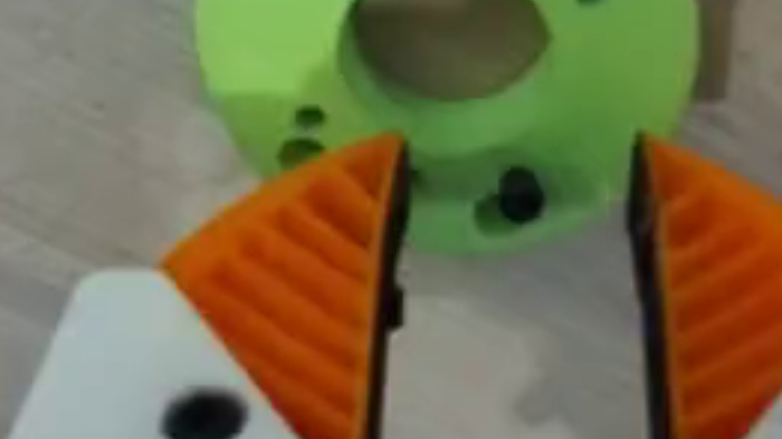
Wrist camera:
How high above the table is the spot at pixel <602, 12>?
2.8 cm
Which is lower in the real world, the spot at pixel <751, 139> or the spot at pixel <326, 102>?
the spot at pixel <751, 139>
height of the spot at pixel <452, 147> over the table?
2.2 cm
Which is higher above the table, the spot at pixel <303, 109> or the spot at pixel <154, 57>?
the spot at pixel <303, 109>
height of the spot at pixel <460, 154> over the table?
2.4 cm
